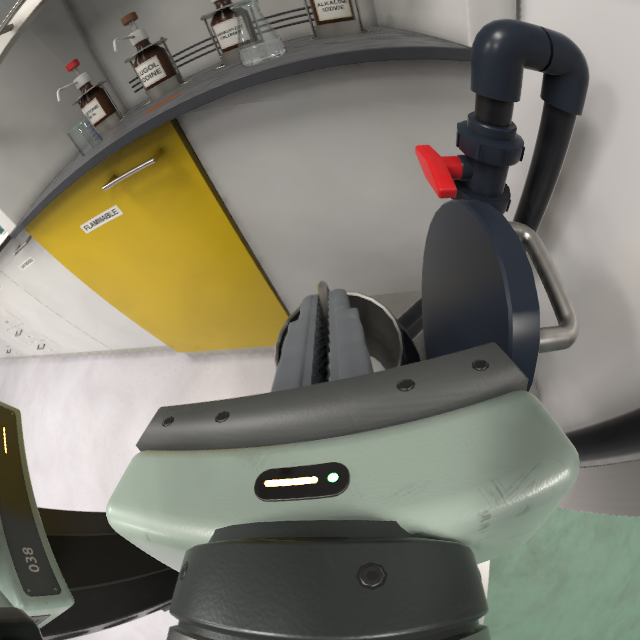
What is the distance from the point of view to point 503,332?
92mm

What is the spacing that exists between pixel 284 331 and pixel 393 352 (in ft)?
0.289

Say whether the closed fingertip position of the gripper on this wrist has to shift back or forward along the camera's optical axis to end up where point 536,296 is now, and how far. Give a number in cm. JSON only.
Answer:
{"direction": "back", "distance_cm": 10.0}

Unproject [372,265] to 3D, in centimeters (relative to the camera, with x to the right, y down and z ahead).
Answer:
(12.3, -12.8, 64.5)

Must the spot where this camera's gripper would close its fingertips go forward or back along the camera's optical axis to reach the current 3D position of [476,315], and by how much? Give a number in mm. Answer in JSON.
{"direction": "back", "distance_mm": 68}

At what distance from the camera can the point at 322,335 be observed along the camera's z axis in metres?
0.152

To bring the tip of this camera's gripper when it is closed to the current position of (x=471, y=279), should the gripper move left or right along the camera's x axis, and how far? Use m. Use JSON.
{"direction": "right", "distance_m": 0.067}

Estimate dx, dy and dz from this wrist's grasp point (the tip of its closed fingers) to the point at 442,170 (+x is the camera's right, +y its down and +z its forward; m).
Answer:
(0.094, -0.113, 0.005)

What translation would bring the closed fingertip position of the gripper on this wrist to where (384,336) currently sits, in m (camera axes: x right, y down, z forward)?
(0.048, 0.021, 0.043)

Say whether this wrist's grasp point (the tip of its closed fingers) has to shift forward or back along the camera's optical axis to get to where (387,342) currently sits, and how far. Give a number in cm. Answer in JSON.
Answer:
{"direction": "forward", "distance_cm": 4.4}

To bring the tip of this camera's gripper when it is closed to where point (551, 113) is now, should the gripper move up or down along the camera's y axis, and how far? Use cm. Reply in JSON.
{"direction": "up", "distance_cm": 16.1}

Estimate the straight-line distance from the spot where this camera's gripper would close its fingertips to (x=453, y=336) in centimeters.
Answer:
8.2

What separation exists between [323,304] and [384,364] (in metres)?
0.134

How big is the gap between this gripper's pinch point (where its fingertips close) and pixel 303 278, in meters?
0.517

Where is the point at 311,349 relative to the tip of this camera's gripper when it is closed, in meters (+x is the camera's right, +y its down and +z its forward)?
(-0.009, 0.020, -0.067)

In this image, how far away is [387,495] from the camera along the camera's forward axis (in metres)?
0.041

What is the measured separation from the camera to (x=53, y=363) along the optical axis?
1469 millimetres

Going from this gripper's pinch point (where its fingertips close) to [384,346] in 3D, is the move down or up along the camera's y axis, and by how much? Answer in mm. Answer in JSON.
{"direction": "down", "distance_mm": 31}

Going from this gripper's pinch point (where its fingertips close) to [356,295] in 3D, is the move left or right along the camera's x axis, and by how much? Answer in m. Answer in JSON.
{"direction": "right", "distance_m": 0.022}

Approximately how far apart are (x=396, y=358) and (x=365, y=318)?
0.044 metres
